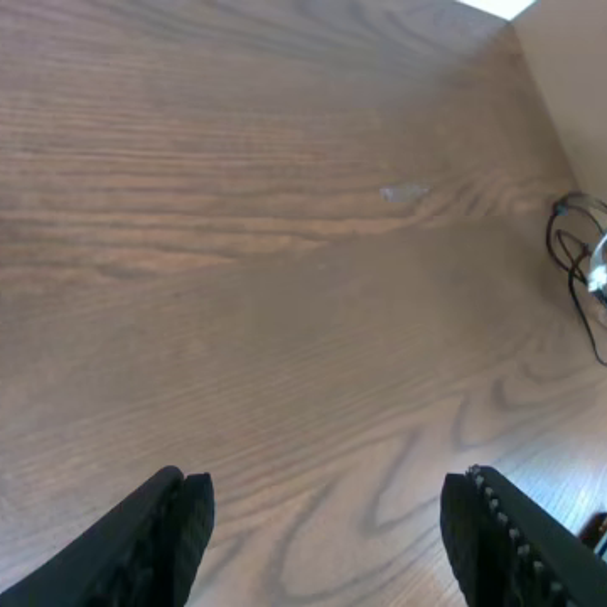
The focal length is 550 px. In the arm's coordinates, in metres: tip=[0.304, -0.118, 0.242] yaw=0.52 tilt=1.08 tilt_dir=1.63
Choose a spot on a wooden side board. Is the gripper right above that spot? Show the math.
Wooden side board: pixel (331, 373)
Where the gripper would land: (0, 540)
Error right in the image ≈ 0.209 m
Error up in the image ≈ 0.133 m
Image right, in the arm's axes = (cos(yaw), sin(yaw)) = (cos(0.52), sin(0.52)) = (0.868, 0.497)
Image up, in the arm's axes = (-sin(yaw), cos(yaw)) = (-0.497, 0.868)
Move = error right * image right + error up * image up = 0.209 * (0.868, 0.497) + 0.133 * (-0.497, 0.868) = (0.115, 0.219) m
Goal = tip + move = (0.304, -0.118) + (0.115, 0.219) = (0.419, 0.101) m
Length of the move = sqrt(0.115^2 + 0.219^2) = 0.247 m
Lined up (within 0.02 m)? 0.247 >= 0.02, so no
